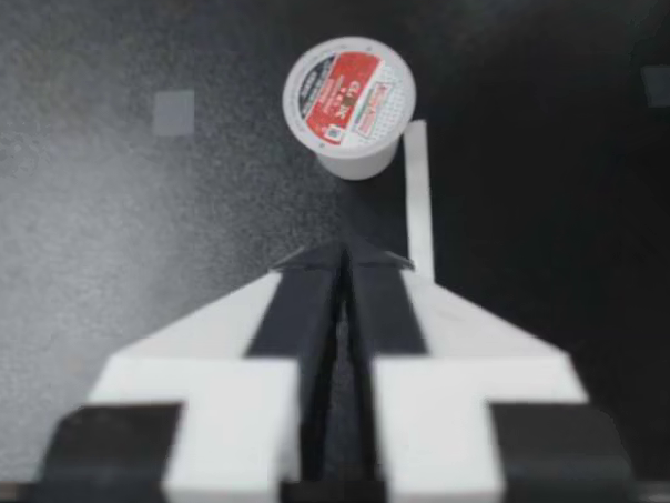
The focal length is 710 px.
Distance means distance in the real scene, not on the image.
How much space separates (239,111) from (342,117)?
0.191ft

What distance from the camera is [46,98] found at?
0.315 metres

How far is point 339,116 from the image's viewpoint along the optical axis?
0.270m

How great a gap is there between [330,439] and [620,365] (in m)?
0.114

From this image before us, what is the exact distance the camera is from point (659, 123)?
0.292m

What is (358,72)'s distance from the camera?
274mm

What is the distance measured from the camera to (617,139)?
292mm

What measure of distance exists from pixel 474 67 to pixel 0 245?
0.705ft

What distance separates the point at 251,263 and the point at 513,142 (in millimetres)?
119

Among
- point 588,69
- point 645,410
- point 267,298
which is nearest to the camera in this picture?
point 267,298

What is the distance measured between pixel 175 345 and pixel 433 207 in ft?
0.735

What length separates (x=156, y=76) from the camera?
31.4cm

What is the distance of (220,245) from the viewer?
0.290m

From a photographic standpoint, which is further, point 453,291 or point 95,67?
point 95,67

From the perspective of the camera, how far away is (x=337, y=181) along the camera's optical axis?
29.5 centimetres

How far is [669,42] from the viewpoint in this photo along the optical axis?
302 mm

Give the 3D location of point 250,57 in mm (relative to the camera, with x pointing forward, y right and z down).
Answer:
(313, -37, -86)

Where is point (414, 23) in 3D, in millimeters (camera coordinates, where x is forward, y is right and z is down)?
(312, 35, -100)

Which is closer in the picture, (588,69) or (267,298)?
(267,298)

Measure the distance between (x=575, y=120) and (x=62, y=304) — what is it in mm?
225

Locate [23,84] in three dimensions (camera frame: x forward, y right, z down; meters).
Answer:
(0.318, -0.140, -0.075)

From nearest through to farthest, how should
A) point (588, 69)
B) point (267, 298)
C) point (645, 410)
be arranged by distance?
point (267, 298) < point (645, 410) < point (588, 69)

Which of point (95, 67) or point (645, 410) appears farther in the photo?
point (95, 67)
